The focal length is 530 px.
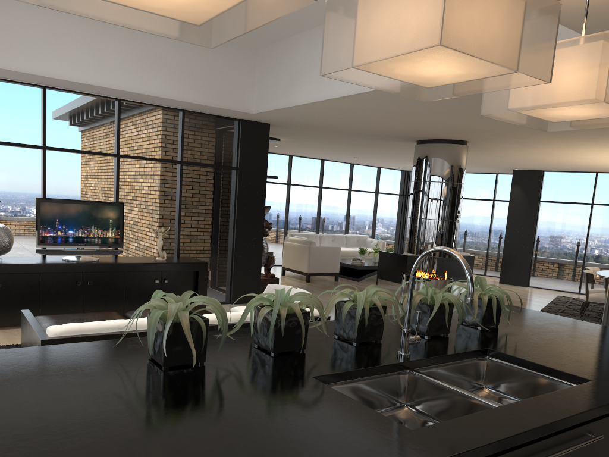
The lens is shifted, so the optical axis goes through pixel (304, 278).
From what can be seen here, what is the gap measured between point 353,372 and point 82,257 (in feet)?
18.0

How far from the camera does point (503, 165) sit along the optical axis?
11.6m

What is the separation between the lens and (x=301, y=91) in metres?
6.14

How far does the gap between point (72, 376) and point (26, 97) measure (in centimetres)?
581

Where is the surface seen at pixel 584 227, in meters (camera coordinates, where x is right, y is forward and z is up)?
(6.30, 11.81, 1.17)

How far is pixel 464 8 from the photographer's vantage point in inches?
56.6

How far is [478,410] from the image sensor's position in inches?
64.4

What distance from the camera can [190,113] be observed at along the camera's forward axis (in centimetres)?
724

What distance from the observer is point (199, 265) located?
6820mm

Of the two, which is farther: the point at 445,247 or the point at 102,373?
the point at 445,247

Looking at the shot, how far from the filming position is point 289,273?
1192 centimetres

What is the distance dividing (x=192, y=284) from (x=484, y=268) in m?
9.68

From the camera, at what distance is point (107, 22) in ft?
4.67

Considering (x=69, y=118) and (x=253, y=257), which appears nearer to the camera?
(x=69, y=118)

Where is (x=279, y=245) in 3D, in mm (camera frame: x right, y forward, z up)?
(-618, 13139, 835)

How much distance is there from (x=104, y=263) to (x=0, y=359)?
4.79 metres

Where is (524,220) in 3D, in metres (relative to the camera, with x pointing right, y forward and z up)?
(5.20, 12.38, 1.38)

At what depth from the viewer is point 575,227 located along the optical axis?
39.1ft

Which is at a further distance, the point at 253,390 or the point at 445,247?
the point at 445,247

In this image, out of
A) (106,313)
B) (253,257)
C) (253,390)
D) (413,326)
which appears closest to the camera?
(253,390)

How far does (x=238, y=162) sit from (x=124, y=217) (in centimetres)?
199

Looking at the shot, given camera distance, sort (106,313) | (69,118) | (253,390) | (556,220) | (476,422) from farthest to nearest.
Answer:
(556,220), (69,118), (106,313), (253,390), (476,422)

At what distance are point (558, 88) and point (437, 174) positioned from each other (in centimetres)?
638
